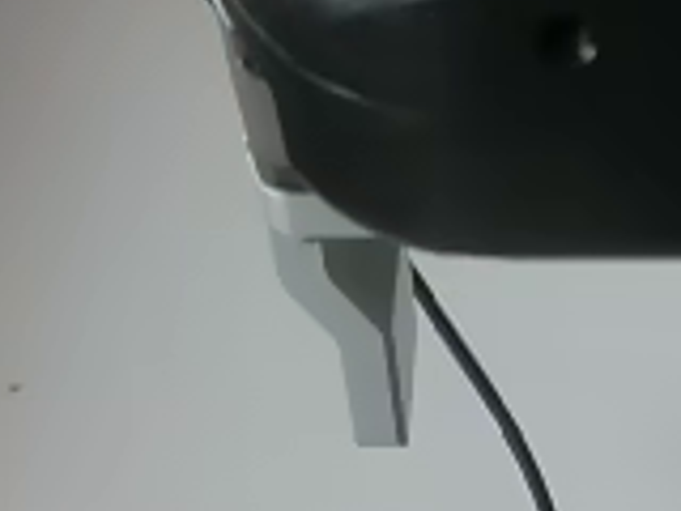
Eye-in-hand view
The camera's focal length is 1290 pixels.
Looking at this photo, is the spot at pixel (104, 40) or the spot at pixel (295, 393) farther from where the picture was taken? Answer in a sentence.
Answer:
Depth comparison of the spot at pixel (104, 40) and the spot at pixel (295, 393): the farther is the spot at pixel (104, 40).
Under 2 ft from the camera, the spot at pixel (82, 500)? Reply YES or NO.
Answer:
NO
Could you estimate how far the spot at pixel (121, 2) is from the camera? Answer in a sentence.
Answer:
Measured from the camera, the spot at pixel (121, 2) is 5.7 ft away.
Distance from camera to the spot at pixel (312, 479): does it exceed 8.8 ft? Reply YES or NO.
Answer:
NO
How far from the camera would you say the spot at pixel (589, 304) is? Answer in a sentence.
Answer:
The distance from the camera to the spot at pixel (589, 304) is 3.5 ft.
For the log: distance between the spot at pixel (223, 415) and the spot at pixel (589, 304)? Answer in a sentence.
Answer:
From the spot at pixel (223, 415) to the spot at pixel (589, 304) it is 1.4 ft.
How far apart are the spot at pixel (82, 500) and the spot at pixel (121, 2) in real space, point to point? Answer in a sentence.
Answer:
The direct distance between the spot at pixel (82, 500) and the spot at pixel (121, 2) works out to 2.3 ft.
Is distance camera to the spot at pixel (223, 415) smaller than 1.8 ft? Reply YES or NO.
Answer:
NO
